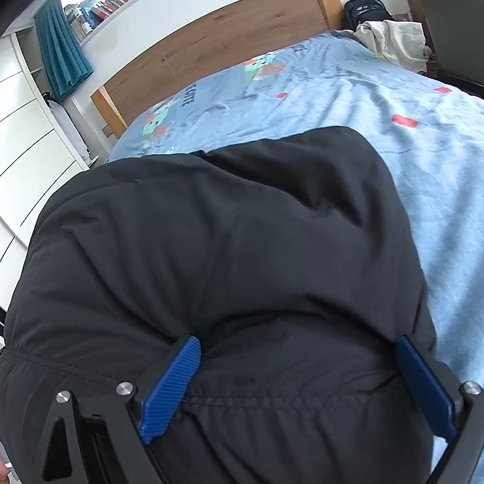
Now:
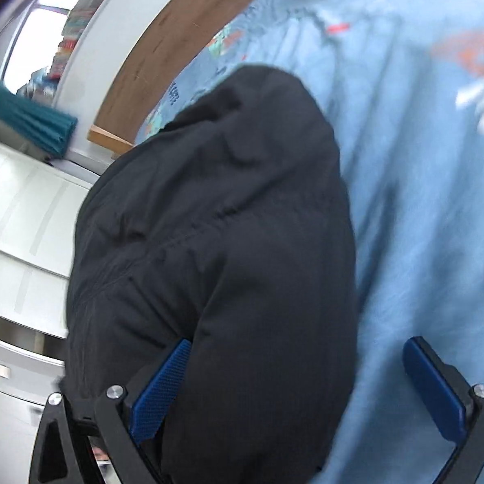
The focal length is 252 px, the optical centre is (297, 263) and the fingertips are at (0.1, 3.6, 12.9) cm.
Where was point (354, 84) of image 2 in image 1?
[428, 204]
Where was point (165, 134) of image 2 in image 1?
[217, 171]
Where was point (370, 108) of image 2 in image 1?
[443, 247]
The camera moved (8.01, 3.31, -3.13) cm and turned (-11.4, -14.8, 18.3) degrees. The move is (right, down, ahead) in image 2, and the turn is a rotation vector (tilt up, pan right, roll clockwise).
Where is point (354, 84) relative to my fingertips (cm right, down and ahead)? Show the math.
Same point in image 1: (428, 204)
Lens distortion: large, but it has little effect on this depth
Corrected for the turn = (428, 204) rotated by (11.4, 14.8, -18.3) degrees = (500, 66)
Shift in x = 500 − 354 = 146 px
Pixels from centre = 500 − 297 = 203 px
Depth = (focal length × move right − pixels from centre × move ahead) / shift = (252 × 8.01 − 203 × (-3.13)) / 146 = (2018.52 − (-635.39)) / 146 = 2653.91 / 146 = 18.2 cm
Right of the camera ≈ 5.1 cm
Down from the camera ≈ -16.4 cm
From the fingertips = (right, down, depth) − fingertips = (5.1, -16.4, 18.2) − (0.1, 3.6, 12.9) = (5.0, -20.0, 5.3) cm
If I closed now, would that point be between the fingertips? no
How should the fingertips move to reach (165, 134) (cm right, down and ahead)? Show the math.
Same point in image 1: (217, 171)
Lens distortion: too large to triangulate
Estimated depth ≈ 17.9 cm
Right of the camera ≈ -11.7 cm
Down from the camera ≈ -11.5 cm
From the fingertips = (right, down, depth) − fingertips = (-11.7, -11.5, 17.9) − (0.1, 3.6, 12.9) = (-11.8, -15.1, 5.0) cm
If I closed now, would that point be between the fingertips? no
